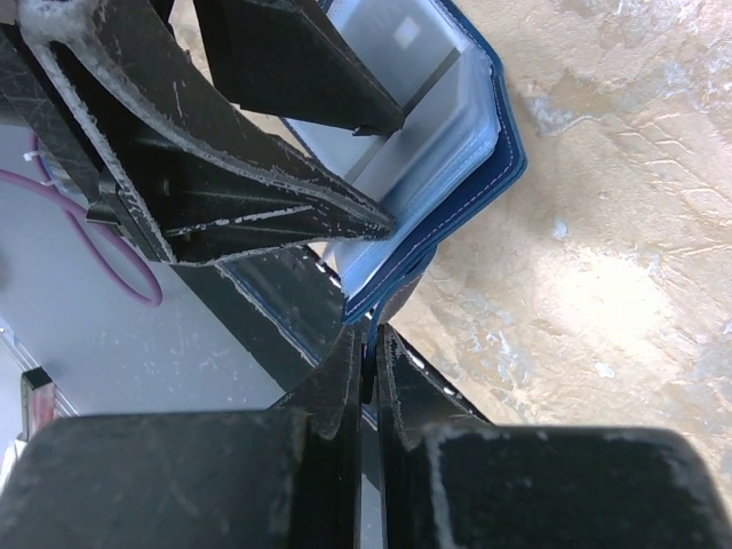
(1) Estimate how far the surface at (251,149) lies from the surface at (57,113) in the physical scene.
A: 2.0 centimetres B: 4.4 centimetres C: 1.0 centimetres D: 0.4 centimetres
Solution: B
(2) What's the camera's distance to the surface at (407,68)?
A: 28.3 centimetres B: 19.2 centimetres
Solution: B
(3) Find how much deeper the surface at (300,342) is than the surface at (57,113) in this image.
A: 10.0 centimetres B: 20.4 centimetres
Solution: B
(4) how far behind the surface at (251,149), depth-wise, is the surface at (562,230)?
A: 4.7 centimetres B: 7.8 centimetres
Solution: B
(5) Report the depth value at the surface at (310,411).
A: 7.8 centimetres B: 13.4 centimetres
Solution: A
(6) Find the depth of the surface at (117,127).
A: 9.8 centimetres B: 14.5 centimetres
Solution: A
